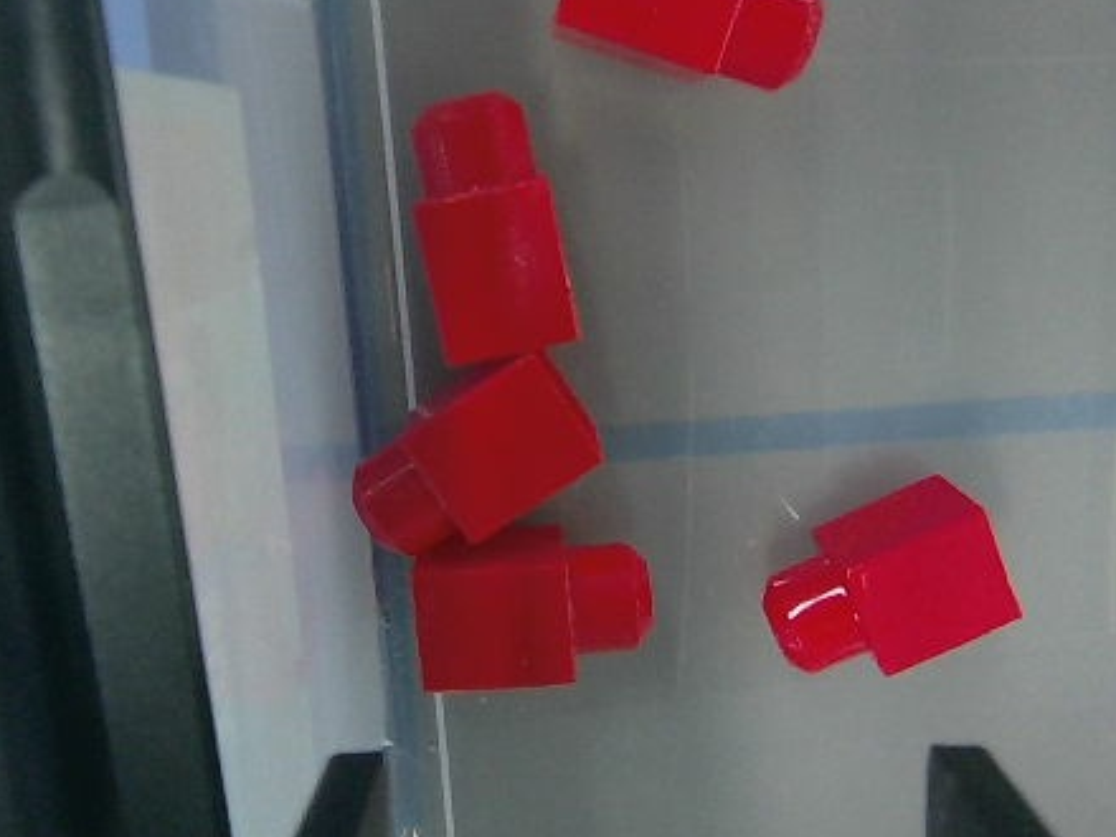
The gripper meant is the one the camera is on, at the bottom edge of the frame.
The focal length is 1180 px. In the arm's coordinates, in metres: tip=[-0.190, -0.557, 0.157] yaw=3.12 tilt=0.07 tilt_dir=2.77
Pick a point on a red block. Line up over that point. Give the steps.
Red block: pixel (901, 587)
Going straight down, the gripper lands at: (579, 537)
Gap right in the image ~ 0.078 m
Gap up in the image ~ -0.012 m
Image right, in the arm's axes = (cos(yaw), sin(yaw)) = (cos(3.12), sin(3.12)) = (-1.000, 0.022)
Image up, in the arm's axes = (-sin(yaw), cos(yaw)) = (-0.022, -1.000)
Move = gap right * image right + gap up * image up = 0.078 * (-1.000, 0.022) + (-0.012) * (-0.022, -1.000) = (-0.078, 0.014) m
Goal = tip + move = (-0.190, -0.557) + (-0.078, 0.014) = (-0.268, -0.543) m
Distance to move = sqrt((-0.078)**2 + 0.014**2) = 0.079 m
Lined up already (within 0.02 m)? 0.079 >= 0.02, so no
